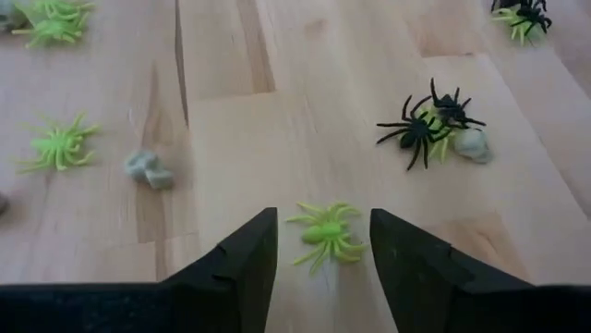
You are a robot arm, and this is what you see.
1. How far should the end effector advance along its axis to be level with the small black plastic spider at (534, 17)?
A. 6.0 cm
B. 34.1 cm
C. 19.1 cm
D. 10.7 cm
D
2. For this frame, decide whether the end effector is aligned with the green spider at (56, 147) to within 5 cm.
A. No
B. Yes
A
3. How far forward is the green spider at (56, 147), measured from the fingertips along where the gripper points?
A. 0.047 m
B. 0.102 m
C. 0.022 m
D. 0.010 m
C
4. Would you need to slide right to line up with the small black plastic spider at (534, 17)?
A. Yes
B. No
A
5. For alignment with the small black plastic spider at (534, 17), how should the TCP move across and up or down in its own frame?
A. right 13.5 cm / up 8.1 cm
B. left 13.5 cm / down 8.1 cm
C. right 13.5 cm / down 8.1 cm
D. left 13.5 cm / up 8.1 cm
A
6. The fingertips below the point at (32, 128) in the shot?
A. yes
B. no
A
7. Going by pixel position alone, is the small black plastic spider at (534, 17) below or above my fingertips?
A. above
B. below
A
